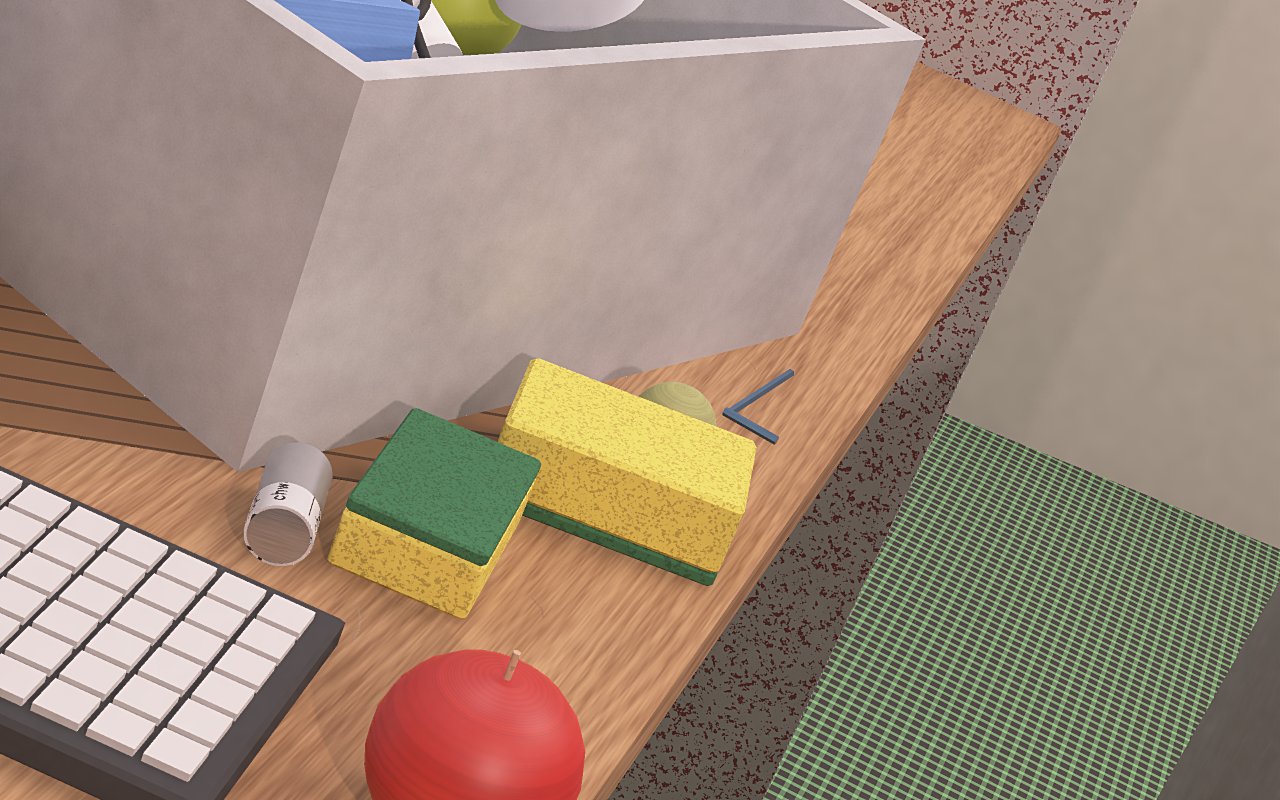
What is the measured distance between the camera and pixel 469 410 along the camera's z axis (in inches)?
40.57

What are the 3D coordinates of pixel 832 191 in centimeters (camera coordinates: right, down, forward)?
(9.6, -10.4, 117.9)

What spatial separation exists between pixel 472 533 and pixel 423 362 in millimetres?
121

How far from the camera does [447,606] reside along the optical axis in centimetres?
88.5

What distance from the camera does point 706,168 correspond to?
1.072 meters

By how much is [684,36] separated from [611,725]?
484mm

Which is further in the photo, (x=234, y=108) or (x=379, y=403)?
(x=379, y=403)

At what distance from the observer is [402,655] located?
0.856m

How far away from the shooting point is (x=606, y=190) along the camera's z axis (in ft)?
3.338

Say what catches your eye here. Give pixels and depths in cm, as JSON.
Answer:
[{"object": "sponge", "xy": [629, 471], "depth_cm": 95.7}, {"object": "battery", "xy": [288, 504], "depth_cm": 86.7}]

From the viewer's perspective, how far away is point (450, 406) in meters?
1.017

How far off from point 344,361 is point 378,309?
0.025 m

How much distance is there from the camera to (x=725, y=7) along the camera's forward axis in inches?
47.95

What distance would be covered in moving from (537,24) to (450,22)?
0.057m

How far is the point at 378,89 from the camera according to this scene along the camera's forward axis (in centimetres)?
86.1

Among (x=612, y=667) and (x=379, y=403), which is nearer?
(x=612, y=667)

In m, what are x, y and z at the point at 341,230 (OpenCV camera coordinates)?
(-0.112, -0.064, 0.890)
